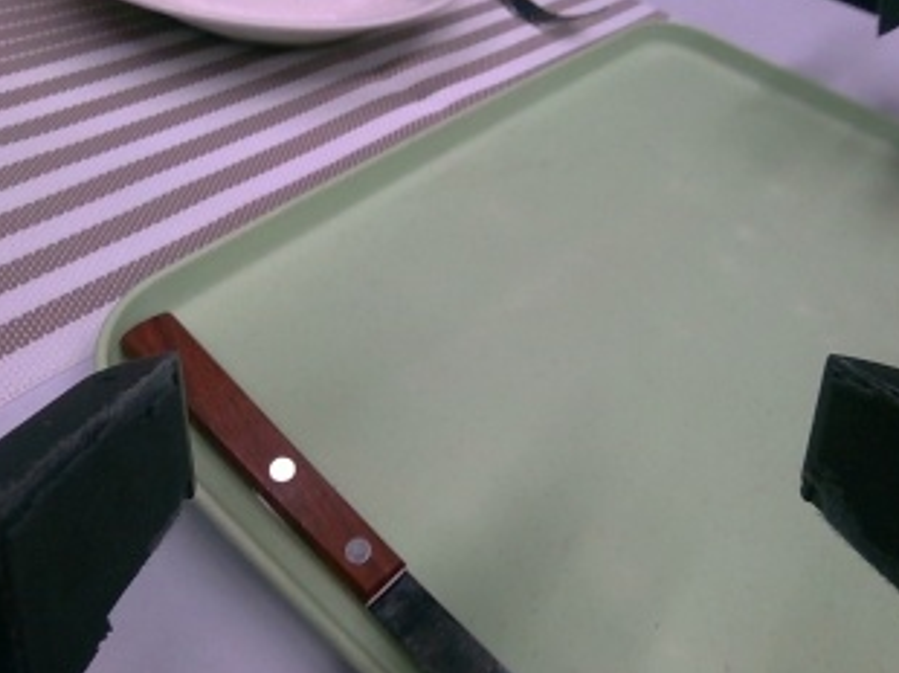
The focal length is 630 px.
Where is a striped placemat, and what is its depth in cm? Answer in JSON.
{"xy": [62, 137], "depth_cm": 23.9}
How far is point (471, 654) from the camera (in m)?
0.143
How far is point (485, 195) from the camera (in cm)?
25.5
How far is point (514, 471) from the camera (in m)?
0.178
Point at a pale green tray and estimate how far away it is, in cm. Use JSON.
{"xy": [529, 323], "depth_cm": 21.5}
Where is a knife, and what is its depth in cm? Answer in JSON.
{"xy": [450, 657], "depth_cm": 14.1}
